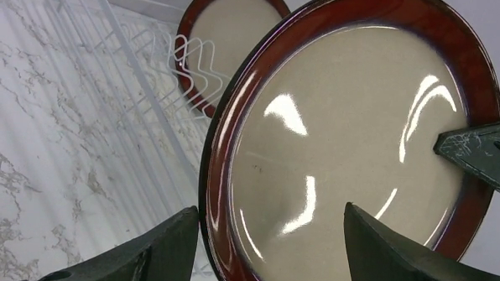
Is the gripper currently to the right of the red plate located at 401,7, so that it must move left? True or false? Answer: false
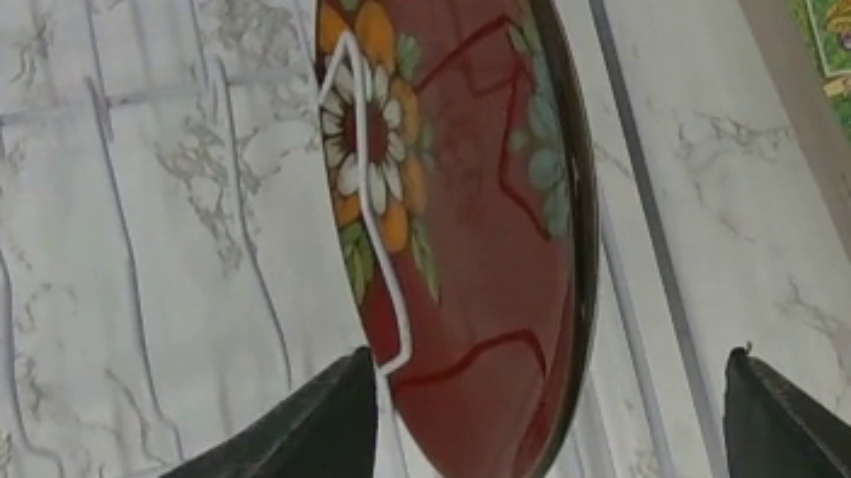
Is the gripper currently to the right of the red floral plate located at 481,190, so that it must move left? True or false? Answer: true
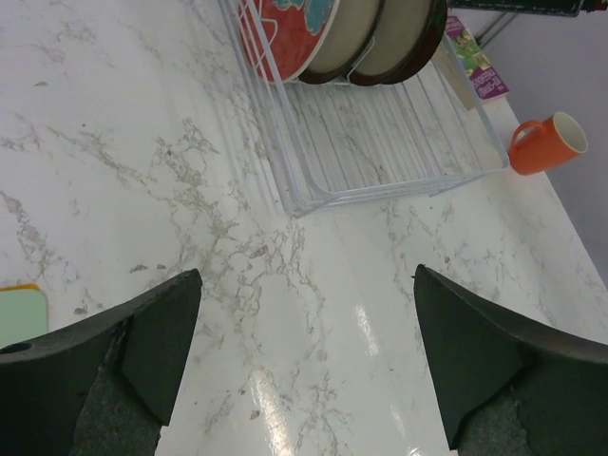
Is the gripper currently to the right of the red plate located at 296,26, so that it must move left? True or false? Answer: true
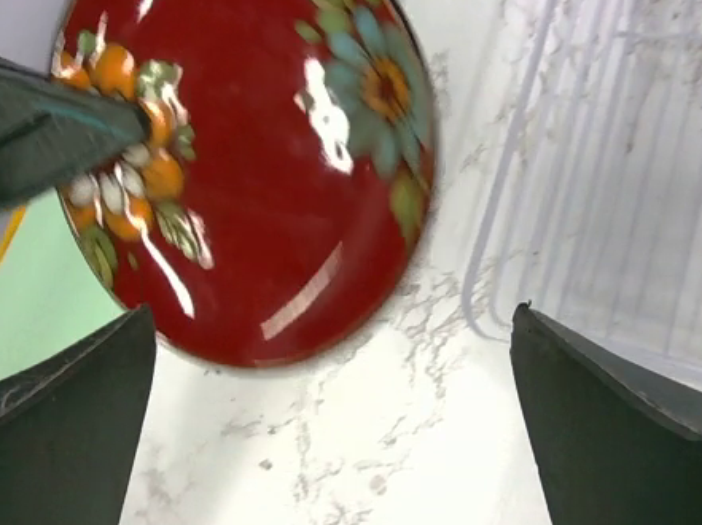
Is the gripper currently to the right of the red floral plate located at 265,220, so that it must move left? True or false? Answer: true
